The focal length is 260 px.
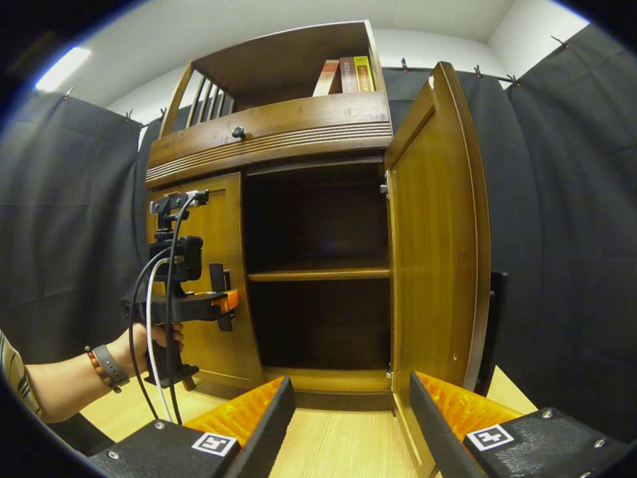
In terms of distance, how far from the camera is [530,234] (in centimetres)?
77.2

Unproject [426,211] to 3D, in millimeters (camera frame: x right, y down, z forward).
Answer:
(105, -32, 234)

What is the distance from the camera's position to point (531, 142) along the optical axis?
761mm

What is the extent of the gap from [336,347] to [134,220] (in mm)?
1220

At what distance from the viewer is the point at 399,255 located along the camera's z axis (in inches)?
14.52

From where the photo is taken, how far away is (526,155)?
776 mm

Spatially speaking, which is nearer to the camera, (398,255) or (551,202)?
(398,255)

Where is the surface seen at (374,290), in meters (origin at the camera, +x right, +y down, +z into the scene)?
(0.182, 0.190, 0.811)

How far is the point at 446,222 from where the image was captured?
185mm

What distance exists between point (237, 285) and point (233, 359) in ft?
0.69

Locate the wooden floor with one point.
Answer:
[339, 469]

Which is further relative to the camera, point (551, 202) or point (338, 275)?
point (551, 202)

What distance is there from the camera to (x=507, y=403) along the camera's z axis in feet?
1.15

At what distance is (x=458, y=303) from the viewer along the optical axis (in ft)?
0.52

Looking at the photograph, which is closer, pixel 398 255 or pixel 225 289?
pixel 398 255

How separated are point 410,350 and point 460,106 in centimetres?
34.1

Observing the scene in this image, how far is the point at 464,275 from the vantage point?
0.501ft

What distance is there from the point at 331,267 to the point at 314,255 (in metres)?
0.30
